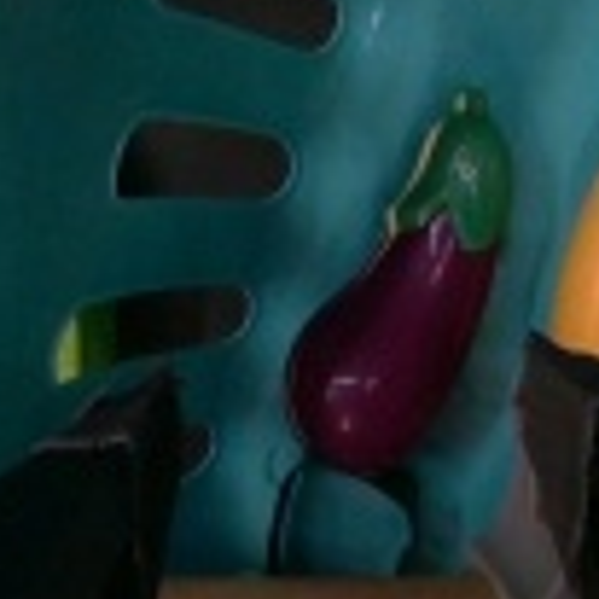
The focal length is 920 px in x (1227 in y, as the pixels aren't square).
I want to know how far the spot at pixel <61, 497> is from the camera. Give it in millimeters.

The z-distance from the camera to the spot at pixel <61, 497> is 102 mm.

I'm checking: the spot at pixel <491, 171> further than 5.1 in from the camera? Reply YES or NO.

YES.

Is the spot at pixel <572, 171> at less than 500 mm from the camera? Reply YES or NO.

YES.

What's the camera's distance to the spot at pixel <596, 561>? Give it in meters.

Looking through the camera, the spot at pixel <596, 561> is about 0.122 m away.

